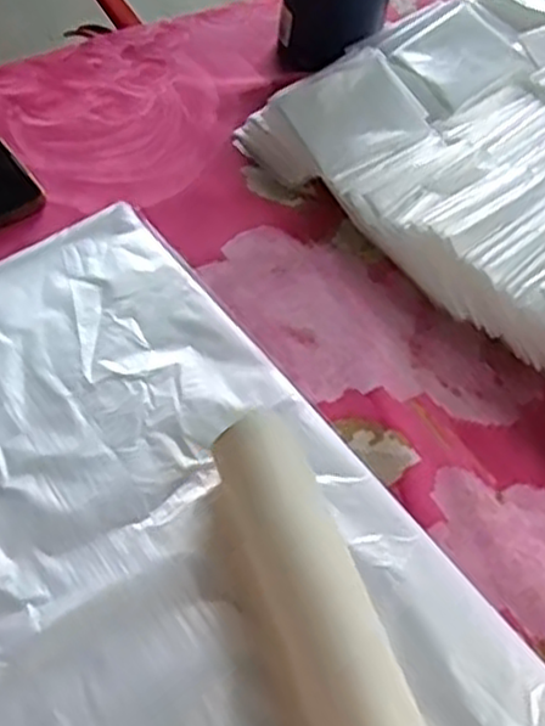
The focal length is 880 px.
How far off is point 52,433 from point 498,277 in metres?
0.24

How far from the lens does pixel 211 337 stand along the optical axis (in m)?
0.47

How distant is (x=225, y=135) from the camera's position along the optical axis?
576 mm

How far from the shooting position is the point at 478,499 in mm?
438

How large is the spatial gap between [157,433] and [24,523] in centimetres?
7.3

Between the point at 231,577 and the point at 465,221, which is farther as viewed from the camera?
the point at 465,221

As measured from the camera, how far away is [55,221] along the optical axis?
19.97 inches

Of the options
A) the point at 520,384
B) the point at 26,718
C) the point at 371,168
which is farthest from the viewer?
the point at 371,168

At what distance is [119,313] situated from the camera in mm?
474

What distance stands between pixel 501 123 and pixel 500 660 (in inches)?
13.02

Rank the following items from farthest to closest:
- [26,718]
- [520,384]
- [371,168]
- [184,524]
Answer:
[371,168], [520,384], [184,524], [26,718]

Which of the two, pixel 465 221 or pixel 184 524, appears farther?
pixel 465 221

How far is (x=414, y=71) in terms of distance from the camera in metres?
0.57

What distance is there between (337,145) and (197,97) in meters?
0.12

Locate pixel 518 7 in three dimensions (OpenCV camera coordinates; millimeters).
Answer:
(181, -259, 621)

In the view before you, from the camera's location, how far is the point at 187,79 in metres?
0.61

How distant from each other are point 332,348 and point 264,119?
0.562ft

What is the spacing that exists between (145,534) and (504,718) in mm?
163

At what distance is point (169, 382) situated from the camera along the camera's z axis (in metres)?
0.45

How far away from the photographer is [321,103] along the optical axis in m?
0.54

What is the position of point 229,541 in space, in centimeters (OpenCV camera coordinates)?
(-1.9, 7.4, 38.5)

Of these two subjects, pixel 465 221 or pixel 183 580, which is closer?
pixel 183 580

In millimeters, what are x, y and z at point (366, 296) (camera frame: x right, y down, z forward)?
(54, -39, 504)
